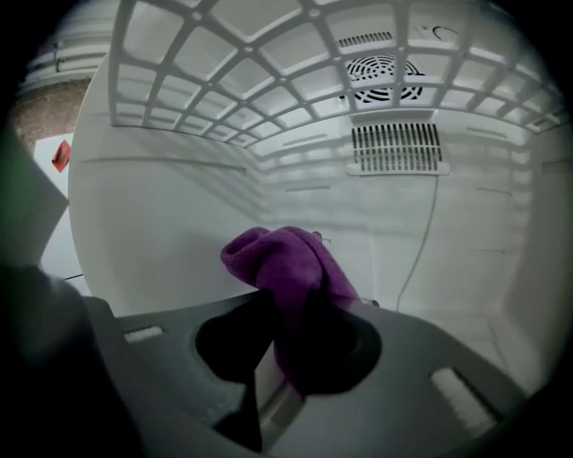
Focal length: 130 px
### Between point (x=241, y=199) and the slotted vent at (x=396, y=148), which is at greater depth? Answer in JSON.
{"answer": "point (x=241, y=199)"}

### Please tell me the depth of the purple cloth at (x=288, y=258) as seen from the camera. Answer in mm. A rough figure will do. Answer in JSON.
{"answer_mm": 87}

### I need to know if point (x=315, y=182) is closer than 70 mm to the camera. Answer in JSON.
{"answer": false}

